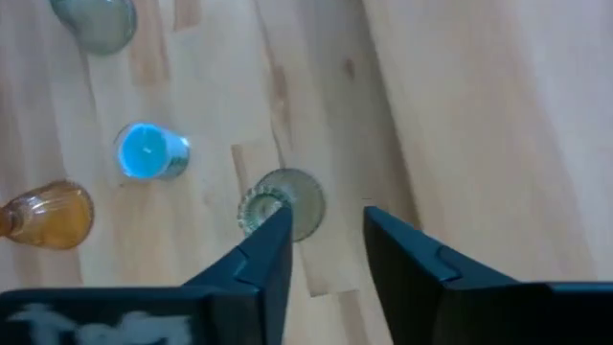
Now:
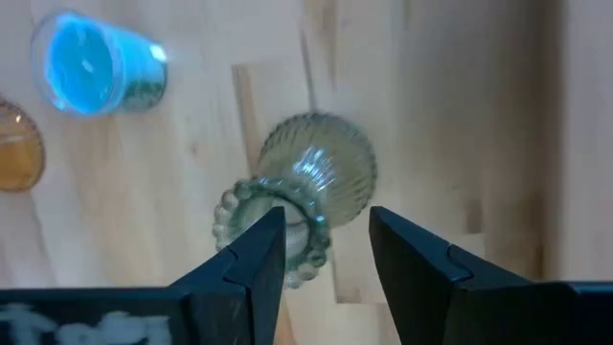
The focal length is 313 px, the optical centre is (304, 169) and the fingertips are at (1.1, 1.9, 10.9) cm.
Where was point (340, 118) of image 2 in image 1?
[299, 170]
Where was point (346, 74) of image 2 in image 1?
[300, 145]
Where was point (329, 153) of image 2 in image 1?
[296, 187]
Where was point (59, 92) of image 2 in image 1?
[127, 167]
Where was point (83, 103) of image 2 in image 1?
[143, 171]
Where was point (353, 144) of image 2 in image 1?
[309, 182]
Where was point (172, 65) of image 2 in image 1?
[193, 148]
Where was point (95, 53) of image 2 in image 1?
[152, 142]
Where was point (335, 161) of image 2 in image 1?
[300, 192]
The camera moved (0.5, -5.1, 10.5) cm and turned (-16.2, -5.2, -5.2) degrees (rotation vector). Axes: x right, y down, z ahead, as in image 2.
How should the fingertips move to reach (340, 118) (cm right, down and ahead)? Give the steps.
Same point in image 1: (299, 170)
Lens distortion: small
Corrected for the turn = (299, 170) rotated by (16.2, 5.2, 5.2) degrees = (332, 80)
Disparity in y = 80 - 118 = -38 px
Pixels from centre = 80 - 169 = -89 px
Depth = (focal length * move down - pixels from centre * move ahead) / disparity = (313 * (-5.1) - (-89) * 10.5) / (-38) = (-1596.3 - (-934.5)) / (-38) = -661.8 / (-38) = 17.4 cm
Right of the camera = (x - centre x) * depth / focal length = (340 - 304) * 17.4 / 313 = 2.0 cm
Down from the camera = (y - centre y) * depth / focal length = (118 - 169) * 17.4 / 313 = -2.8 cm
Offset = (right, down, depth) - fingertips = (2.0, -2.8, 17.4) - (1.1, 1.9, 10.9) = (0.9, -4.7, 6.5) cm
Between the fingers? no
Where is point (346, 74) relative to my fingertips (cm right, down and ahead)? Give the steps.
Same point in image 1: (300, 145)
Lens distortion: small
Corrected for the turn = (300, 145) rotated by (16.2, 5.2, 5.2) degrees = (336, 52)
Disparity in y = 52 - 74 = -22 px
Pixels from centre = 52 - 169 = -117 px
Depth = (focal length * move down - pixels from centre * move ahead) / disparity = (313 * (-5.1) - (-117) * 10.5) / (-22) = (-1596.3 - (-1228.5)) / (-22) = -367.8 / (-22) = 16.7 cm
Right of the camera = (x - centre x) * depth / focal length = (346 - 304) * 16.7 / 313 = 2.2 cm
Down from the camera = (y - centre y) * depth / focal length = (74 - 169) * 16.7 / 313 = -5.1 cm
Offset = (right, down, depth) - fingertips = (2.2, -5.1, 16.7) - (1.1, 1.9, 10.9) = (1.1, -7.0, 5.8) cm
Between the fingers? no
